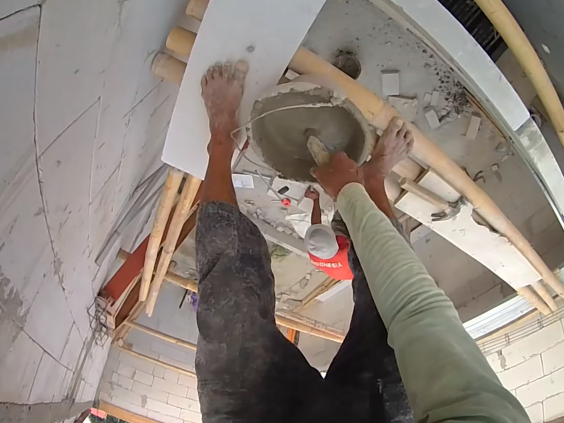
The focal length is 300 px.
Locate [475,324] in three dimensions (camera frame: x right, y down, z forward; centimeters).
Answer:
(132.3, 78.4, 164.3)

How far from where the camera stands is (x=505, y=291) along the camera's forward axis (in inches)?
82.97

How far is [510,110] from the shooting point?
60.0 centimetres

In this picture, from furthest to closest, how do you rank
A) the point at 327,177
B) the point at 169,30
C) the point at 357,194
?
the point at 169,30, the point at 327,177, the point at 357,194

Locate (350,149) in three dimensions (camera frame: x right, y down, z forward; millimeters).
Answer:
(148, -134, 631)

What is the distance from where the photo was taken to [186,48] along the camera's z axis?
2.249 feet

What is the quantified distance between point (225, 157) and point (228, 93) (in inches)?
5.37

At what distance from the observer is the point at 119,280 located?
1510 millimetres

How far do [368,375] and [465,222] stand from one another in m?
0.701

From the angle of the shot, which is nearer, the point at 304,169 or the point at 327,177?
the point at 327,177

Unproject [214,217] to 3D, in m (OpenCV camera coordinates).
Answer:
(-0.115, 0.011, 0.506)

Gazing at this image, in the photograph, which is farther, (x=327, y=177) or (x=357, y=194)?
(x=327, y=177)

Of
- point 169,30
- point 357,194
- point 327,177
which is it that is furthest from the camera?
point 169,30

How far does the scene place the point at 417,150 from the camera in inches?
28.88

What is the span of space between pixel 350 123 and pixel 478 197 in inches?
20.88

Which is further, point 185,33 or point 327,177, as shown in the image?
point 185,33

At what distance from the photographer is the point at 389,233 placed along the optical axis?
406mm

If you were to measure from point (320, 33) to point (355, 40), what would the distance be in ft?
0.987

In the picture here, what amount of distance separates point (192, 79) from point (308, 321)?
73.05 inches

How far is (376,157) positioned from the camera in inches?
29.35

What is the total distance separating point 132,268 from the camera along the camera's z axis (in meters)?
1.611

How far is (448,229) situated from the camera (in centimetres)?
92.5

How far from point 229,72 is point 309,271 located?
400.4 cm
